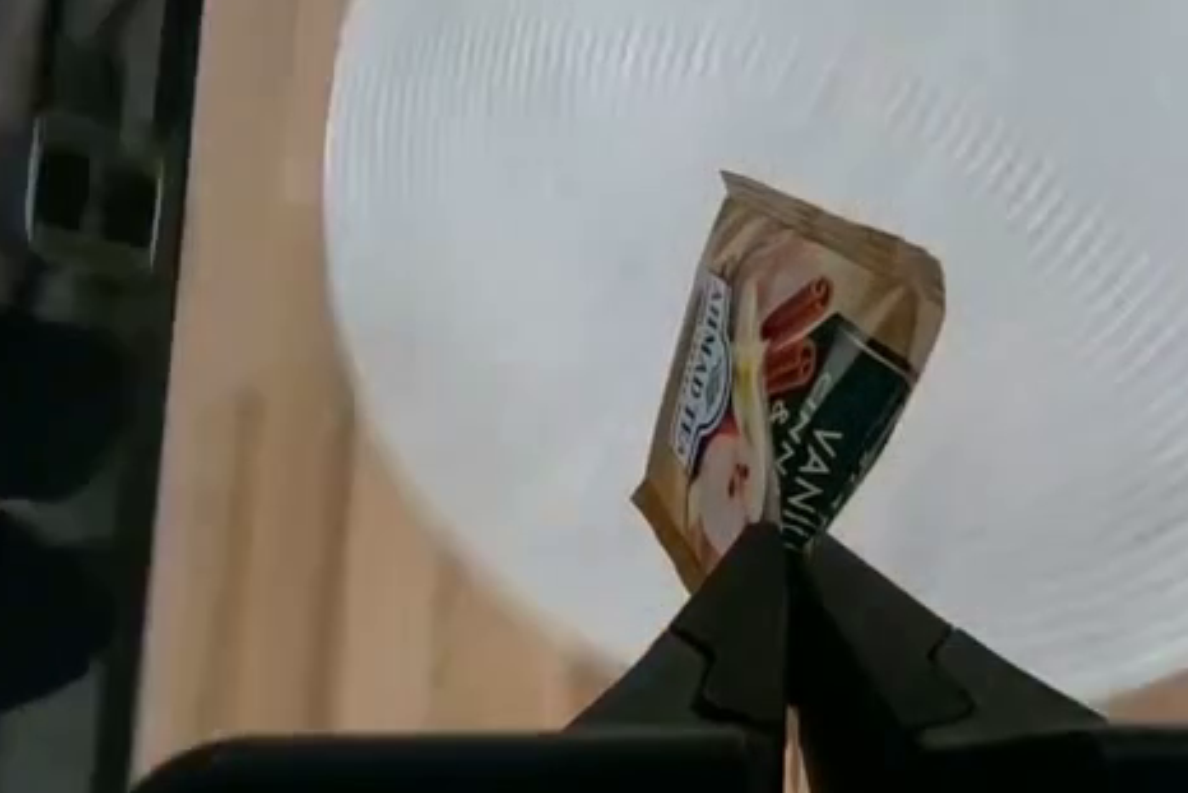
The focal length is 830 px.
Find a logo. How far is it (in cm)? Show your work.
Pixel: (704, 383)
Edge pixels: (691, 468), (723, 282)
Span in pixels = √((723 - 691)² + (468 - 282)²) = 189 px
Physical span ≈ 2.9 cm
Depth = focal length × physical span / span in pixels = 830 × 2.9 / 189 = 12.7 cm
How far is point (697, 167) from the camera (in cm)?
24.3
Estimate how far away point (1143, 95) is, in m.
0.203
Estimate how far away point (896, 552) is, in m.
0.211
